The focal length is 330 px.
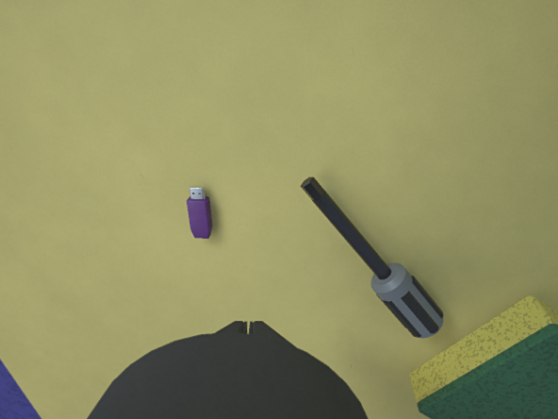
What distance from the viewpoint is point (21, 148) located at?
0.18 m

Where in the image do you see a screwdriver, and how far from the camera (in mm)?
(387, 276), 178 mm

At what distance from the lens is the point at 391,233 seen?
0.601 ft

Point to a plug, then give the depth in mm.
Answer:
[199, 212], 183 mm

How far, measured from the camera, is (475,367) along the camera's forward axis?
19.4cm

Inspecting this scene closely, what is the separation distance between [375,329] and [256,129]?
151 millimetres

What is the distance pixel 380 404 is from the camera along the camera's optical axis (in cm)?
25.3

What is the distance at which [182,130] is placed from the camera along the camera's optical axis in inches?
6.65

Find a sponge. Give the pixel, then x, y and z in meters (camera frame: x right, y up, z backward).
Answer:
[503,373], at (0.124, -0.090, -0.185)

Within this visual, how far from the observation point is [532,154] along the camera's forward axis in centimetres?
15.5

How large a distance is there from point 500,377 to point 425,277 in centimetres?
6.6

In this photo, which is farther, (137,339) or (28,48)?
(137,339)

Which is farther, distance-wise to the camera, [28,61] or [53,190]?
[53,190]

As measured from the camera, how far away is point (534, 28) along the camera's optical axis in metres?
0.13

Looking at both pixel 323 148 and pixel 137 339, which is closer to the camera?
pixel 323 148

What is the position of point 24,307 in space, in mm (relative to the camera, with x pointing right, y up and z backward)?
(-199, -76, -250)

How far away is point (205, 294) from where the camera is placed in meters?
0.22

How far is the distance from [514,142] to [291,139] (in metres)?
0.10

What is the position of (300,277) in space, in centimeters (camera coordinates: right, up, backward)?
(1.3, -4.3, -20.5)

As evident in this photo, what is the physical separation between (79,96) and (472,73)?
0.19m
